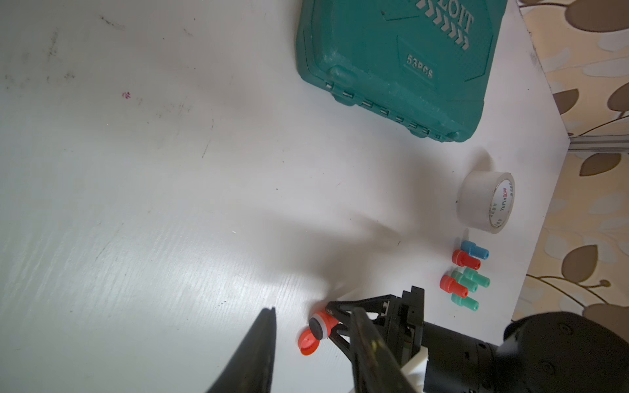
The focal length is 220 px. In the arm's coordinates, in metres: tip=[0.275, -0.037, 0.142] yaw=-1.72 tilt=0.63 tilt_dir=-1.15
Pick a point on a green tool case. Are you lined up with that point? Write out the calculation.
Green tool case: pixel (400, 58)
Spot straight below the gripper: (240, 236)
Error right in the image ≈ 0.133 m
Error up in the image ≈ 0.149 m
Image right, in the arm's axes = (cos(yaw), sin(yaw)) = (cos(-1.72), sin(-1.72)) = (-0.149, -0.989)
Image up, in the arm's axes = (-sin(yaw), cos(yaw)) = (0.989, -0.149)
Move = error right × image right + error up × image up = 0.133 × (-0.149, -0.989) + 0.149 × (0.989, -0.149) = (0.128, -0.154) m
Goal = tip + move = (0.275, -0.037) + (0.128, -0.154) = (0.403, -0.191) m
Length of the move = √(0.128² + (-0.154)²) = 0.200 m
Lined up (within 0.02 m)? 0.200 ≥ 0.02, so no
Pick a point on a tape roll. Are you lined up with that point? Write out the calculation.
Tape roll: pixel (488, 189)
Spot straight below the gripper: (240, 236)
Error right in the image ≈ 0.374 m
Error up in the image ≈ 0.022 m
Image right, in the arm's axes = (cos(yaw), sin(yaw)) = (cos(-1.72), sin(-1.72)) = (-0.149, -0.989)
Image up, in the arm's axes = (-sin(yaw), cos(yaw)) = (0.989, -0.149)
Move = error right × image right + error up × image up = 0.374 × (-0.149, -0.989) + 0.022 × (0.989, -0.149) = (-0.034, -0.373) m
Goal = tip + move = (0.275, -0.037) + (-0.034, -0.373) = (0.241, -0.410) m
Length of the move = √((-0.034)² + (-0.373)²) = 0.375 m
Lined up (within 0.02 m)? 0.375 ≥ 0.02, so no
